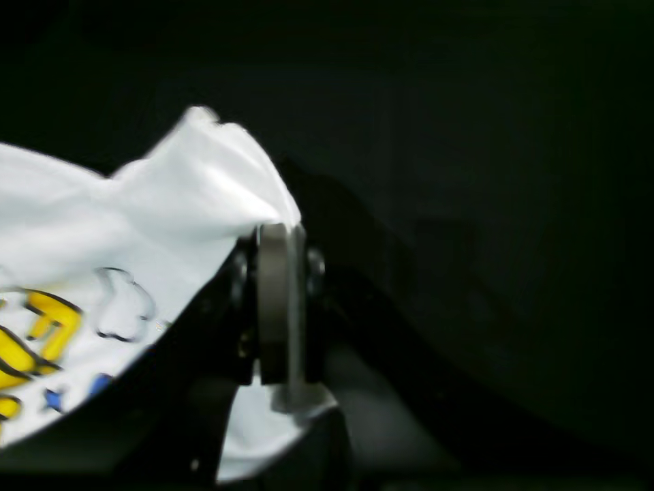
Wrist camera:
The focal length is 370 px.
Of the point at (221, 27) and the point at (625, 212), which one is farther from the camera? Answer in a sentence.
When the point at (625, 212) and the point at (221, 27) are compared by camera distance, the farther is the point at (221, 27).
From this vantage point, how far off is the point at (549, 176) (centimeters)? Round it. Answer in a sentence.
The distance between the camera and the point at (549, 176) comes out to 32 cm.
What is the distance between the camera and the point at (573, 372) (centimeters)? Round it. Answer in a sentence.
The distance from the camera to the point at (573, 372) is 27 cm.
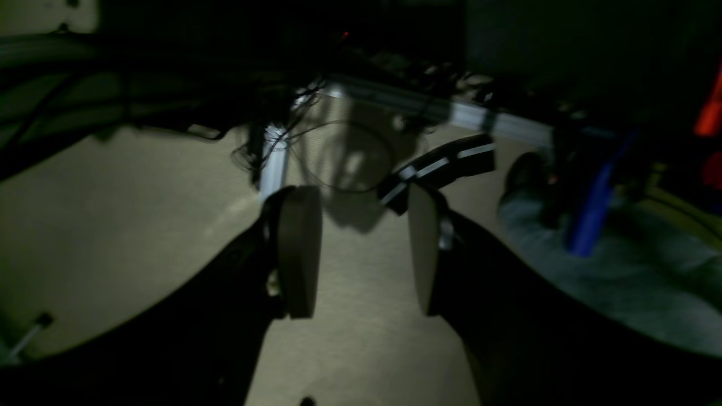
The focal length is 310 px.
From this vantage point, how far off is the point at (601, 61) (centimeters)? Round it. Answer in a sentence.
The distance between the camera and the point at (601, 61) comes out to 20 cm.
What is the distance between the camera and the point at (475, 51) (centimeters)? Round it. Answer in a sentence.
The distance from the camera to the point at (475, 51) is 20 cm.
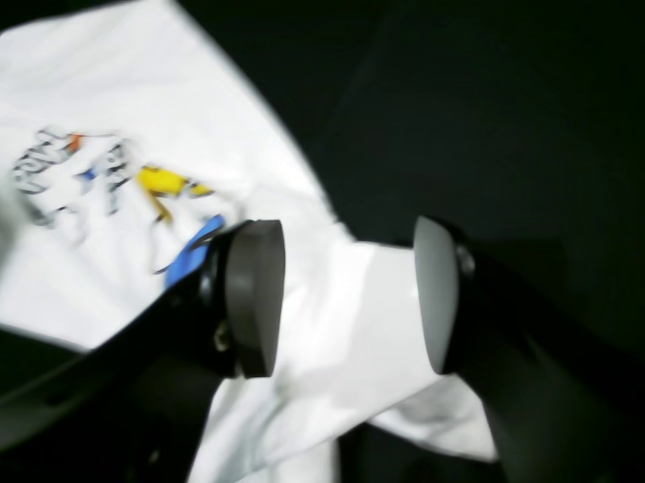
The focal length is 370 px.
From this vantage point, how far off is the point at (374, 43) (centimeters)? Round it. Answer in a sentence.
The distance between the camera and the point at (374, 43) comes out to 29 cm.
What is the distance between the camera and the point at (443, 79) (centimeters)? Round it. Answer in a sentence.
The distance from the camera to the point at (443, 79) is 27 cm.
